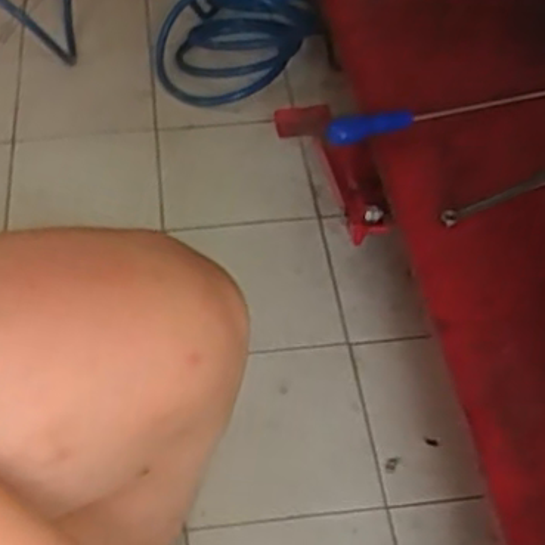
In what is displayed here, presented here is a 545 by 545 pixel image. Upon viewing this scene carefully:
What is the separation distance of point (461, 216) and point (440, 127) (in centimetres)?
12.3

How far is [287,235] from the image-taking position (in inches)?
41.03

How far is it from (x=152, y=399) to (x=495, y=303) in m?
0.486

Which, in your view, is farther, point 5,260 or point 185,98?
point 185,98

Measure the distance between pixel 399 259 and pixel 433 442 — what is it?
0.729ft

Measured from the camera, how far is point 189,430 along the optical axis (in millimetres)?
382

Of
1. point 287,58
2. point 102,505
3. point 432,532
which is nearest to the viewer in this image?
point 102,505

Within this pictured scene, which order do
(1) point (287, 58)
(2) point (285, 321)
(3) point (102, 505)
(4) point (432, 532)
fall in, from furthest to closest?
(1) point (287, 58), (2) point (285, 321), (4) point (432, 532), (3) point (102, 505)

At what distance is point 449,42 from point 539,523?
1.948 feet

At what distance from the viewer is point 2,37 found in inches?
51.55

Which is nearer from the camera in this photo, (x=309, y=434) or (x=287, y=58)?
(x=309, y=434)

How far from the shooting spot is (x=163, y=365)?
34.3cm

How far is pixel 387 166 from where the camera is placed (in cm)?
89.0

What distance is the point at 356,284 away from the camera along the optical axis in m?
0.986

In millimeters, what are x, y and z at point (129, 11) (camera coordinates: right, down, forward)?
(-218, -398, 1289)

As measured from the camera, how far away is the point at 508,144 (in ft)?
2.902

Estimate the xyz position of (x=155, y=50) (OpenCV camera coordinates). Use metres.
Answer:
(-0.175, -0.332, 1.272)

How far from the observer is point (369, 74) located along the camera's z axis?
1.083m

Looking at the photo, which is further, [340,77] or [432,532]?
[340,77]

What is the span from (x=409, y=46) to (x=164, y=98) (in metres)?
0.369

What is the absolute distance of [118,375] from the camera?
334mm

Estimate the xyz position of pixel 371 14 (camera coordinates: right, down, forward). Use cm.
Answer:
(12.5, -32.7, 108.3)

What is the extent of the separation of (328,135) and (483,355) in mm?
278
